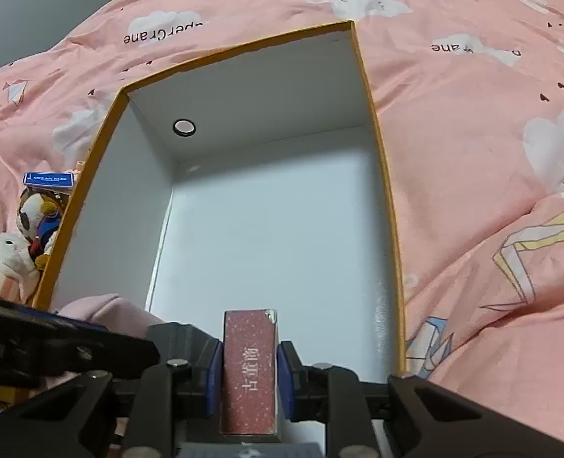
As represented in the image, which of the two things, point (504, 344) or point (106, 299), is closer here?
point (504, 344)

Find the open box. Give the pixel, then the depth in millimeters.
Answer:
(272, 236), 309 millimeters

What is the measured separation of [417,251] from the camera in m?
0.26

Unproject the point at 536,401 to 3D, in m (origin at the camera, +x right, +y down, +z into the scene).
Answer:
(0.119, 0.075, 0.126)

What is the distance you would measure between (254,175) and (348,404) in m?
0.29

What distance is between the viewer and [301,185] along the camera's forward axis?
329 millimetres

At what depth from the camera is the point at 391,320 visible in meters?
0.24

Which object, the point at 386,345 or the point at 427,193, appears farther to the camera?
the point at 427,193

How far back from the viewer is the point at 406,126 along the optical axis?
322 mm

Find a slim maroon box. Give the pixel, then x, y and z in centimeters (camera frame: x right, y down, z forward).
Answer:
[250,349], at (-1.1, 4.5, 13.3)

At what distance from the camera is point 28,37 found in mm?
1274

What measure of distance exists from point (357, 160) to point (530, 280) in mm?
190

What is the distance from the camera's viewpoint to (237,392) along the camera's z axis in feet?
0.39

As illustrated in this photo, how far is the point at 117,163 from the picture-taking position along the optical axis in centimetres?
29.1

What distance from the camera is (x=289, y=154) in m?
0.35

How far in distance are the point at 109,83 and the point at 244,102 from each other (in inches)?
9.58

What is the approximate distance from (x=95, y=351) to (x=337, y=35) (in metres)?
0.27

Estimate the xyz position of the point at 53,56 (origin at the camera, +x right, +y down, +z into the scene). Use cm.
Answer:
(-45.0, -36.4, 58.3)

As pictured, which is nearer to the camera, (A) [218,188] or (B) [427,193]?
(B) [427,193]

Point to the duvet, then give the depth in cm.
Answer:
(504,127), 28.1 cm
